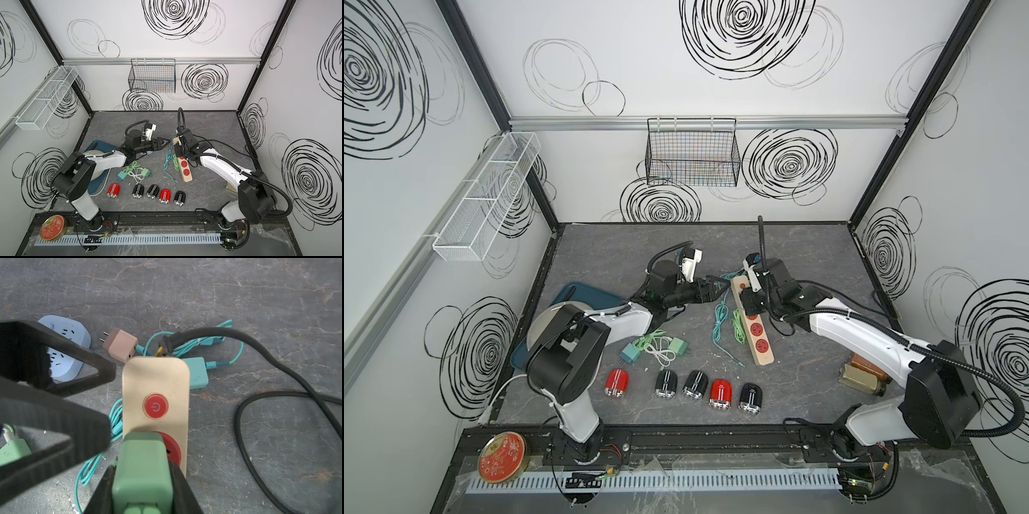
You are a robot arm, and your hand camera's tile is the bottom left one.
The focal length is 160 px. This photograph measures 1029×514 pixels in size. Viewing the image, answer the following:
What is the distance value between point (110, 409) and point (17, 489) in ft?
0.656

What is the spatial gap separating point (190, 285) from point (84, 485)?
1.154ft

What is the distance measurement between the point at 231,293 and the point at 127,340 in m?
0.206

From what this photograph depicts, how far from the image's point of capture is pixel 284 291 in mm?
318

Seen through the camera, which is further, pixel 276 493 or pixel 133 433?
pixel 276 493

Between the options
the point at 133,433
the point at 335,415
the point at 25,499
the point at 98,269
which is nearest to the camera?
the point at 133,433

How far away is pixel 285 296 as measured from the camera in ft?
1.035

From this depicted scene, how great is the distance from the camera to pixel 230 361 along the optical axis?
0.268 m

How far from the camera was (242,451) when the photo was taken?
0.246 meters

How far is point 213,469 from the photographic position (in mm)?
241

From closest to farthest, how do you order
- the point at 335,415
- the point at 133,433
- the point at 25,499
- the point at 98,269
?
the point at 133,433
the point at 25,499
the point at 335,415
the point at 98,269

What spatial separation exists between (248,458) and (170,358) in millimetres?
199

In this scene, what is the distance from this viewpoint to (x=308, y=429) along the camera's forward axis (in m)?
0.263

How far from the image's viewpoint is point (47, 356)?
119 mm

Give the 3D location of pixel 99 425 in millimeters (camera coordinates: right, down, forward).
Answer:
(-28, 15, 61)

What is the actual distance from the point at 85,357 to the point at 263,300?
316 millimetres

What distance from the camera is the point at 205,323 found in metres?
0.295

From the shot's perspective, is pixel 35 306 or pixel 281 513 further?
pixel 35 306

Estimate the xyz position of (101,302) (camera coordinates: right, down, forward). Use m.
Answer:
(-0.136, -0.152, 0.295)

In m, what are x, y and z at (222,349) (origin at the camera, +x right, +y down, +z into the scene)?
(0.081, -0.057, 0.286)

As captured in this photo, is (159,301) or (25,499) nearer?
(25,499)

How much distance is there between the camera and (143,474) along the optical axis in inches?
2.83

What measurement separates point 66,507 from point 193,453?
19.2cm
